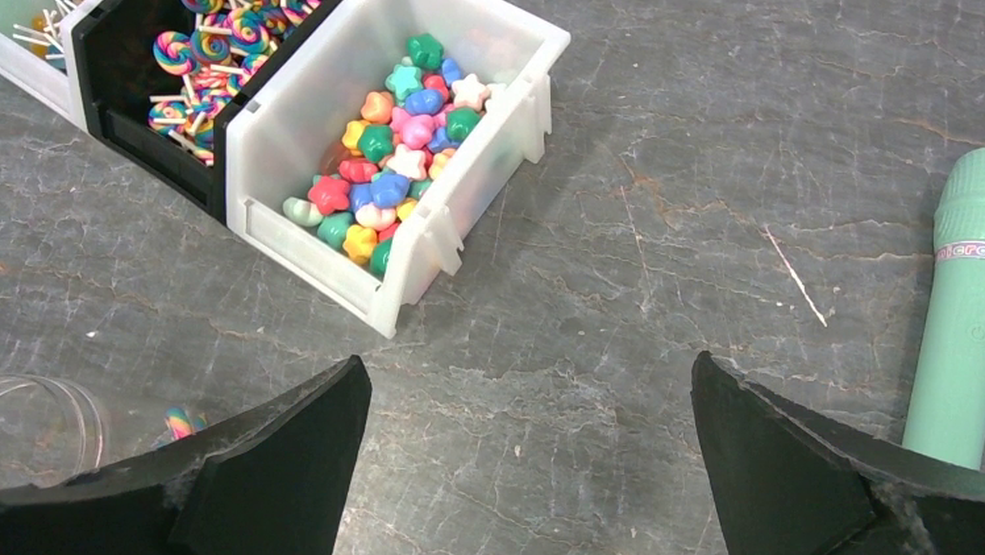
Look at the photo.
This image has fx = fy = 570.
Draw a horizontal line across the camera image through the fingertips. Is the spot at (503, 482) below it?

Yes.

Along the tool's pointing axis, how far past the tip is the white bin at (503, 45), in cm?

I'd say 23.7 cm.

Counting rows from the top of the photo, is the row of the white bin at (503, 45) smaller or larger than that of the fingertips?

The row number is smaller for the white bin at (503, 45).

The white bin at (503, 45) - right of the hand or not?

no

